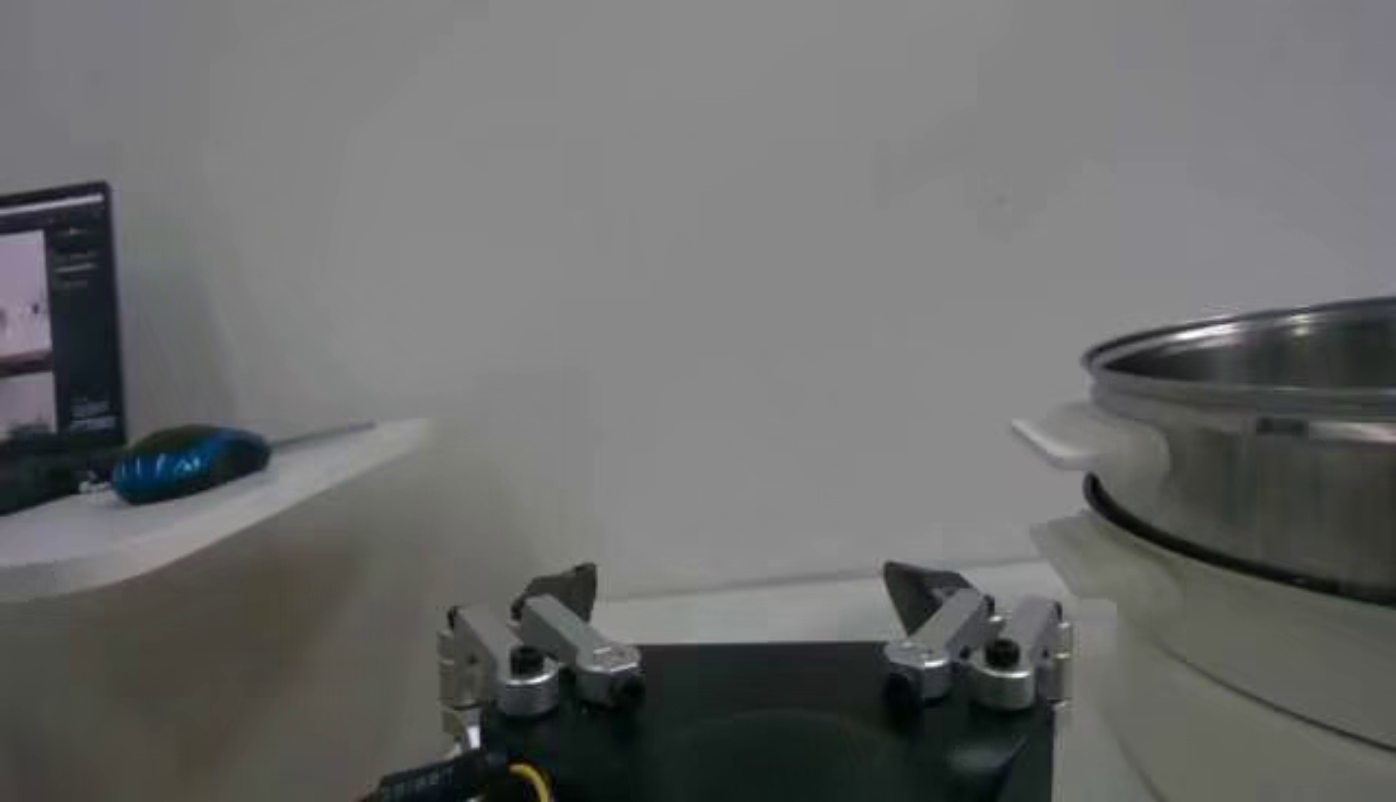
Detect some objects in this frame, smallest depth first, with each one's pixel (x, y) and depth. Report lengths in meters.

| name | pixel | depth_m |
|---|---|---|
| white pot | [1329, 661] | 0.251 |
| silver steamer pot | [1264, 443] | 0.259 |
| white shelf | [68, 545] | 0.331 |
| white shelf | [1091, 763] | 0.386 |
| blue computer mouse | [175, 463] | 0.412 |
| black laptop | [62, 410] | 0.627 |

